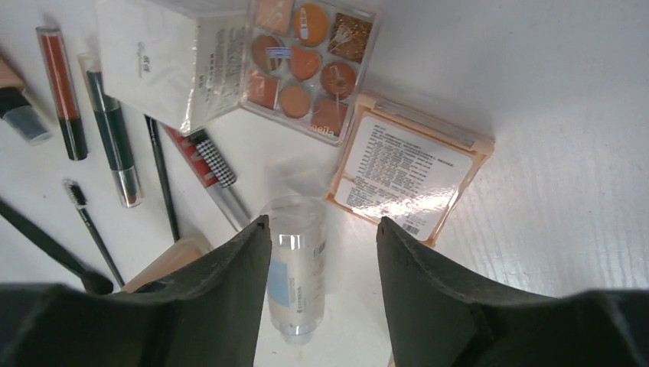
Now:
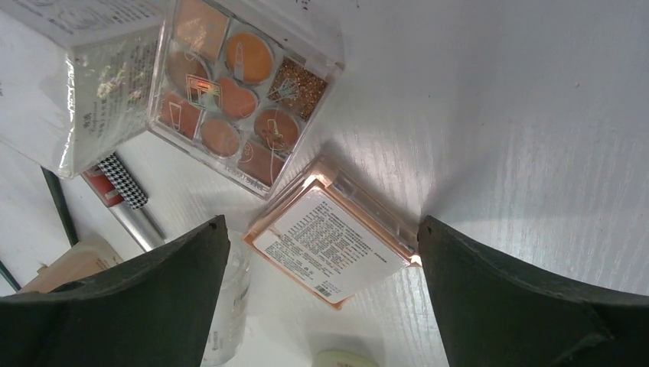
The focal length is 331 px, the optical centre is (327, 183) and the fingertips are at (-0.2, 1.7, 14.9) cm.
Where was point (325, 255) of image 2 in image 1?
[397, 184]
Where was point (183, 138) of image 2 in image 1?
[266, 110]
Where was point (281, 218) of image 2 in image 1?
[348, 159]
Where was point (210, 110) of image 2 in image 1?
[285, 79]
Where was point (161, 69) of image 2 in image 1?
[248, 52]
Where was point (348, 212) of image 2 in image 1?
[399, 126]
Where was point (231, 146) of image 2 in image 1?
[303, 107]
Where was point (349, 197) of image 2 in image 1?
[395, 112]
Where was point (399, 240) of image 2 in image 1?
[456, 136]
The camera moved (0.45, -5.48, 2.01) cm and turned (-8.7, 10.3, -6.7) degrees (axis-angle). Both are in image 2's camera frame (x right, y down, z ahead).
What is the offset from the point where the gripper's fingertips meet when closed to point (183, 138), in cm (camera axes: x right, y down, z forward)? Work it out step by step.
Same point in image 1: (266, 110)
Lens distortion: small
With the camera's turn undone = (266, 110) rotated by (8.7, -10.3, 6.7) degrees = (210, 39)
Shift in y = 39 - 138 = -99 px
Pixels from centre = 39 - 183 = -144 px
Depth = (focal length × move down - pixels from centre × move ahead) / shift = (331 × (-5.48) - (-144) × 2.01) / (-99) = (-1813.88 - (-289.44)) / (-99) = -1524.44 / (-99) = 15.4 cm
Right of the camera = (x - centre x) × depth / focal length = (183 - 327) × 15.4 / 331 = -6.7 cm
Down from the camera = (y - centre y) × depth / focal length = (138 - 183) × 15.4 / 331 = -2.1 cm
From the fingertips = (right, down, depth) - fingertips = (-6.7, -2.1, 15.4) - (-0.2, 1.7, 14.9) = (-6.5, -3.8, 0.5) cm
Between the fingers? no
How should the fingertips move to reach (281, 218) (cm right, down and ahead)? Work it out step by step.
Same point in image 1: (348, 159)
Lens distortion: small
With the camera's turn undone = (348, 159) rotated by (8.7, -10.3, 6.7) degrees = (294, 106)
Shift in y = 106 - 218 = -112 px
Pixels from centre = 106 - 183 = -77 px
Depth = (focal length × move down - pixels from centre × move ahead) / shift = (331 × (-5.48) - (-77) × 2.01) / (-112) = (-1813.88 - (-154.77)) / (-112) = -1659.11 / (-112) = 14.8 cm
Right of the camera = (x - centre x) × depth / focal length = (281 - 327) × 14.8 / 331 = -2.1 cm
Down from the camera = (y - centre y) × depth / focal length = (218 - 183) × 14.8 / 331 = 1.6 cm
From the fingertips = (right, down, depth) - fingertips = (-2.1, 1.6, 14.8) - (-0.2, 1.7, 14.9) = (-1.9, -0.1, -0.1) cm
Between the fingers? yes
